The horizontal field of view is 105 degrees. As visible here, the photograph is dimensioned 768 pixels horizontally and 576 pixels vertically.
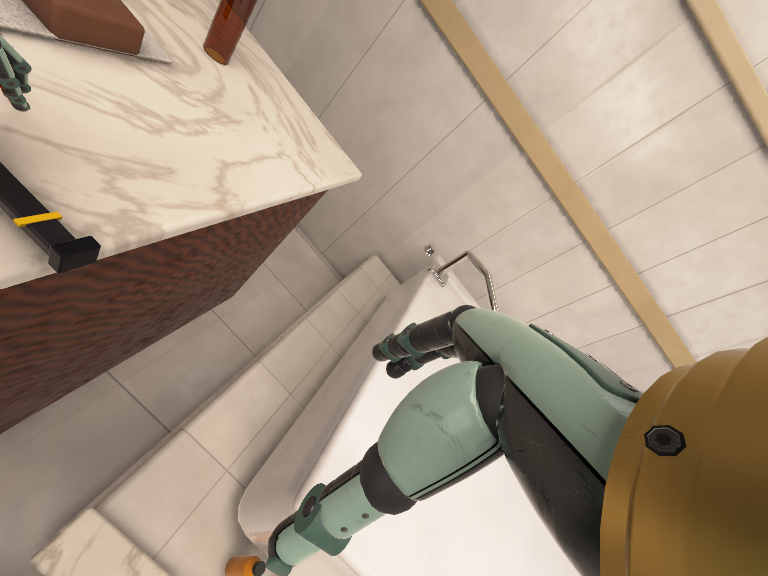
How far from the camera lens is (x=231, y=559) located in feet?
2.456

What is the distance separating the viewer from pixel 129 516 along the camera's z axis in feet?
2.216

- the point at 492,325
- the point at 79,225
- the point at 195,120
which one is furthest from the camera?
the point at 195,120

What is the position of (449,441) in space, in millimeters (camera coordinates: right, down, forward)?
(16, 37, 70)

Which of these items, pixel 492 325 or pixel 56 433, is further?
pixel 56 433

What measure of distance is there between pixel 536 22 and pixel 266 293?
1839mm

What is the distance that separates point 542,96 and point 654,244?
3.022 ft

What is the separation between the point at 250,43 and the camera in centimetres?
91.5

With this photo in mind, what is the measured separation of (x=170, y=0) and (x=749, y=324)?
2642 mm

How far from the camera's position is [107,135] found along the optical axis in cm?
44.1

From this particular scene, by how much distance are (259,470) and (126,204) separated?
0.836 m

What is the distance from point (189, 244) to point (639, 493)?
749 millimetres

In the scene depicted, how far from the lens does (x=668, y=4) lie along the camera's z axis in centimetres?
113.7

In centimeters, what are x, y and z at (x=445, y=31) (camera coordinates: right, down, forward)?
(28.5, -118.7, 136.6)

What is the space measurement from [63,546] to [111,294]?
50.4 cm

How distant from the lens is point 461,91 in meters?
1.485

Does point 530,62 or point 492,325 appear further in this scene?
point 530,62

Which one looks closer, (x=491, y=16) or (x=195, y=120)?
(x=195, y=120)

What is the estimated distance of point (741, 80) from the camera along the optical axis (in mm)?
1124

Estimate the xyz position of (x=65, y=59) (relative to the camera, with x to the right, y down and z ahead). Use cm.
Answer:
(-48.9, -35.1, 45.3)

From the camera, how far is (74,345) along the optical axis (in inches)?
25.62

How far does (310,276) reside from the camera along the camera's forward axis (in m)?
2.024

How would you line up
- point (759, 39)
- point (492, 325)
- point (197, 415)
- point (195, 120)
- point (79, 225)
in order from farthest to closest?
point (759, 39) > point (197, 415) > point (195, 120) > point (79, 225) > point (492, 325)
